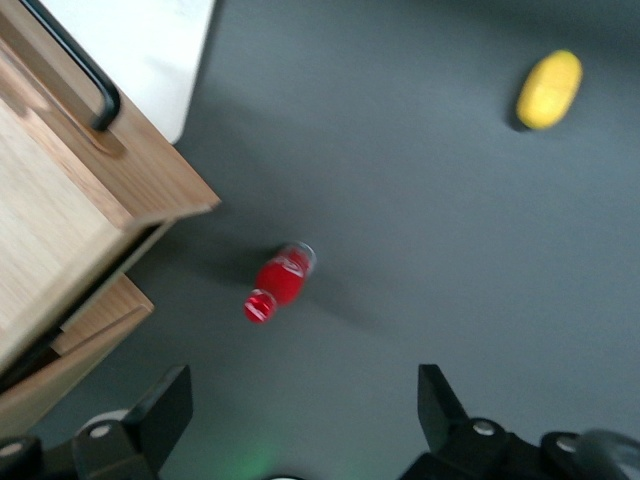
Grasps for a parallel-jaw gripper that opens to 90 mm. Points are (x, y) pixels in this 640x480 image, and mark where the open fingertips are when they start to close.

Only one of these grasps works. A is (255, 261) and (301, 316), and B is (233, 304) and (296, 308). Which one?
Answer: B

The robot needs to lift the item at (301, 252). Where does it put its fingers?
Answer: [[244, 269], [289, 322]]

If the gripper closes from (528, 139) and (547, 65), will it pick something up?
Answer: No

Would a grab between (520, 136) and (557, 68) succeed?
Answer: No

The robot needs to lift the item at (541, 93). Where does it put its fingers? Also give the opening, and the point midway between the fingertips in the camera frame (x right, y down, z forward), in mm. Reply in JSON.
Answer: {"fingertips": [[508, 83], [574, 107]], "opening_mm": 87, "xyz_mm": [269, -180, 475]}

